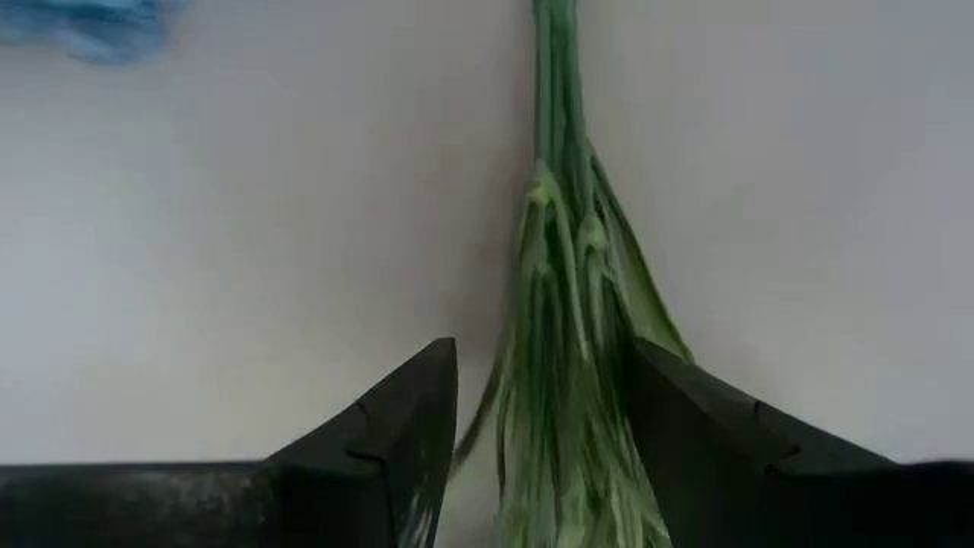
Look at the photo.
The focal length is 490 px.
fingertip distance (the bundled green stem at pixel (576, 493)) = 0.033 metres.
